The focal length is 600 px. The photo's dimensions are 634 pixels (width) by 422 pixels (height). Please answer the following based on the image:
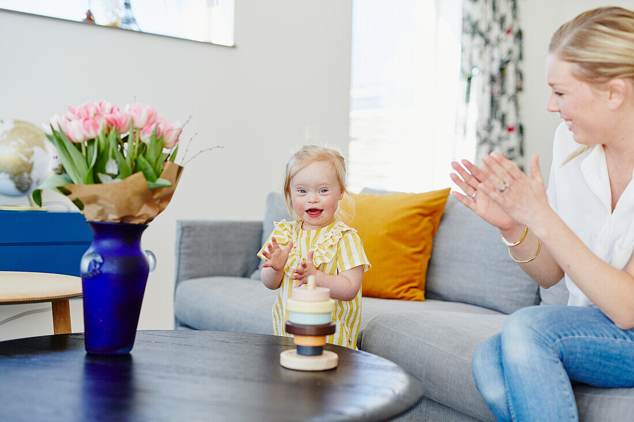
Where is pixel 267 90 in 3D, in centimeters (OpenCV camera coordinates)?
(-28, -70, 348)

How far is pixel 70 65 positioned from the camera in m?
2.88

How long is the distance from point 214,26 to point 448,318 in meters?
2.32

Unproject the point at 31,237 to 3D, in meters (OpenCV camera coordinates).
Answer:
(-1.17, 0.11, 2.47)

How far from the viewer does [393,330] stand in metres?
1.62

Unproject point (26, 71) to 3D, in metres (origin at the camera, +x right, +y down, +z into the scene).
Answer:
(-1.34, -0.64, 2.78)

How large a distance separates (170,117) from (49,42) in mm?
659

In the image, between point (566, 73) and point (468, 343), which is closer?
point (566, 73)

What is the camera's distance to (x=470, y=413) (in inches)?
53.7

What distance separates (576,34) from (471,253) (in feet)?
3.62

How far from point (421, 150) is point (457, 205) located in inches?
92.6

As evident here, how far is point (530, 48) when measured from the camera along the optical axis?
15.1 feet

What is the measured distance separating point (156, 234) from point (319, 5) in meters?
1.69

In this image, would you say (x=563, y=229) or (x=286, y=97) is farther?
(x=286, y=97)

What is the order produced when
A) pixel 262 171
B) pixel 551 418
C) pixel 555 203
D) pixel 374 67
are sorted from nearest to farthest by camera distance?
pixel 551 418 → pixel 555 203 → pixel 262 171 → pixel 374 67

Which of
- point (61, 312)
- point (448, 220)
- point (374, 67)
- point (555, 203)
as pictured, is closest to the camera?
point (555, 203)

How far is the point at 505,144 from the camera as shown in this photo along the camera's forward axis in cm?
434

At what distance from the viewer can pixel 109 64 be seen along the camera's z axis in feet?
9.79

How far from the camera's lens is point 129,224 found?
3.30 ft

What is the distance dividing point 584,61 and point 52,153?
220 cm

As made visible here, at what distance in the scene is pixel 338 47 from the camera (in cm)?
372

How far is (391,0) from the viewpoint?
4.34 m

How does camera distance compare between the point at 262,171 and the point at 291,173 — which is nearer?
the point at 291,173
